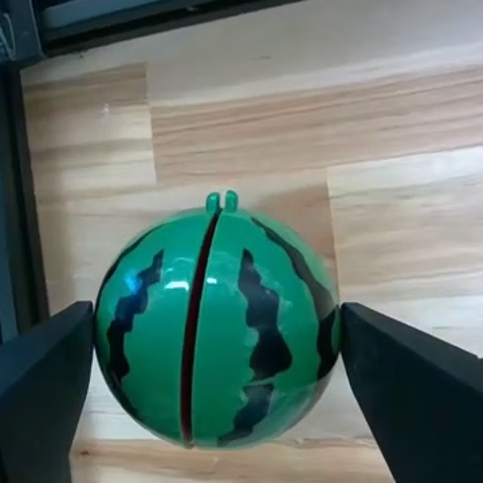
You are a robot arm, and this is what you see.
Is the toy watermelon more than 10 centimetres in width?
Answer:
no
